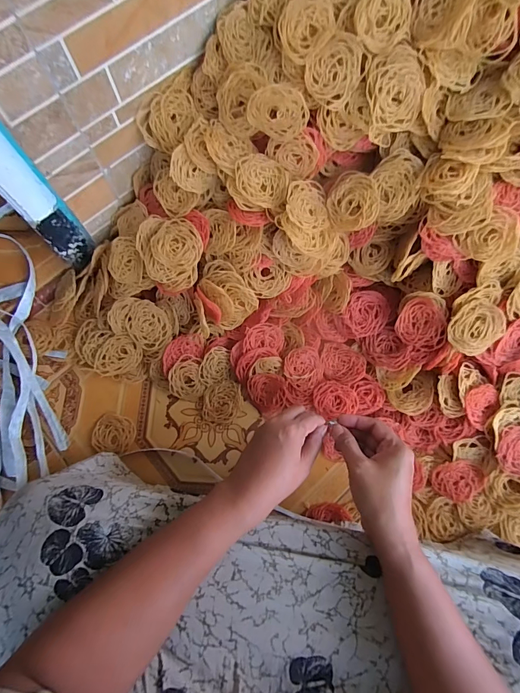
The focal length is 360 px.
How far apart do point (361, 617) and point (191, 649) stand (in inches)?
6.48

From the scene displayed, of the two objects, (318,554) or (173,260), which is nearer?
(318,554)

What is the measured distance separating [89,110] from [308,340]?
38.0 centimetres

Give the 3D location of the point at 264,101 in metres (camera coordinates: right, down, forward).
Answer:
(0.004, -0.261, 0.390)

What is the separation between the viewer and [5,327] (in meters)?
0.526

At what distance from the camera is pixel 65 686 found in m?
0.266

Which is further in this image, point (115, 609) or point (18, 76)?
point (18, 76)

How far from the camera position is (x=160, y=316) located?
507 mm

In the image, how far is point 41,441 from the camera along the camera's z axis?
504 millimetres

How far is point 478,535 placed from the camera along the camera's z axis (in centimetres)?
44.9

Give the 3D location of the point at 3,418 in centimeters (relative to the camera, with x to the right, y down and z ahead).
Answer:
(-36.0, 10.2, 49.9)

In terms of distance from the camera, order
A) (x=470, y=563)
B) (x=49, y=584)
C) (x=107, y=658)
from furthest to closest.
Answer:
(x=470, y=563) > (x=49, y=584) > (x=107, y=658)

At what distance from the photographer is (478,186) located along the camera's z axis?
0.394 meters

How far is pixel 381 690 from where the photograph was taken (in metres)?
0.333

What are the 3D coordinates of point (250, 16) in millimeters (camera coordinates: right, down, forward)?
(-11, -364, 405)

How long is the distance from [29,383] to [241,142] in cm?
43.0

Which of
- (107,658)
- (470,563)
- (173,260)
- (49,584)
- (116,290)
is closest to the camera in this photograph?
(107,658)

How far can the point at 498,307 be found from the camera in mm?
441

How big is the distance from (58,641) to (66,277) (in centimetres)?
44.9

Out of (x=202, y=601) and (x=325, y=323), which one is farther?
(x=325, y=323)

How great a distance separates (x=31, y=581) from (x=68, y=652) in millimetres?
83

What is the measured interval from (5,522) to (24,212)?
0.363 m

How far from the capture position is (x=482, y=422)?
18.45 inches
